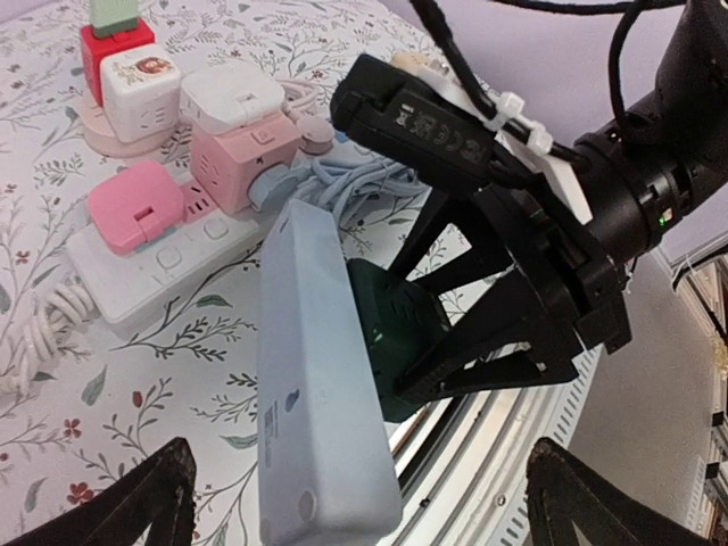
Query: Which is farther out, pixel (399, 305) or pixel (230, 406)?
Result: pixel (230, 406)
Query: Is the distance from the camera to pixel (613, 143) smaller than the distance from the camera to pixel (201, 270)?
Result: yes
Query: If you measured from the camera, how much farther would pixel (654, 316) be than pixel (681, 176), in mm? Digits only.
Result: 382
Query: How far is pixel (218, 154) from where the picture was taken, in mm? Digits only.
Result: 238
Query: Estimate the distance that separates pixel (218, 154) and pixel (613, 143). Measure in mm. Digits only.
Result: 227
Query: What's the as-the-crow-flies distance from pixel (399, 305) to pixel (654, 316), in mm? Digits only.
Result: 568
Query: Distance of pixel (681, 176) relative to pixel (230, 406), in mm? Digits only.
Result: 290
